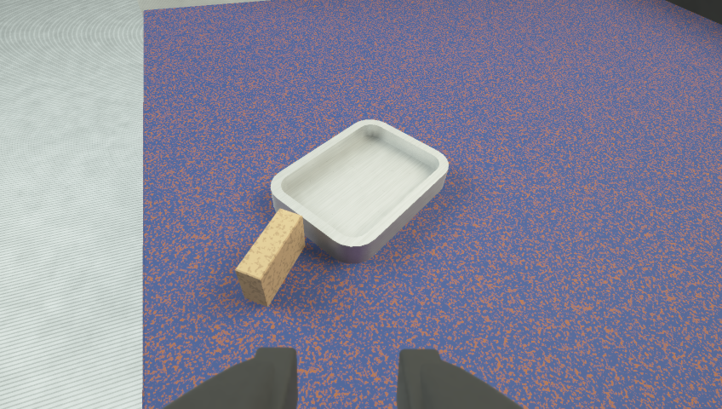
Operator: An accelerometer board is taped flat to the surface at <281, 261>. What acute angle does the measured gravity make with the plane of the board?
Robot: 0 deg.
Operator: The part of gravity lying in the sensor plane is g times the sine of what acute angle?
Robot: 43 deg.
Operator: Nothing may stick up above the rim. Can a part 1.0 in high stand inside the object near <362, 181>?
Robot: No.
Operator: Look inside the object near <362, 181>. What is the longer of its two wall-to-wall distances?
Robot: 4.8 in.
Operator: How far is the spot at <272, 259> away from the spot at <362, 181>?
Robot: 4.8 in.
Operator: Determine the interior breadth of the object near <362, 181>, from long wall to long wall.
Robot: 3.4 in.
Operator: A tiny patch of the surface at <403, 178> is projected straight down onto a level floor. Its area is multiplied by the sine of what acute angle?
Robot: 90 deg.
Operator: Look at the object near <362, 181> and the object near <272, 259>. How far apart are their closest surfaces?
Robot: 0.3 in.
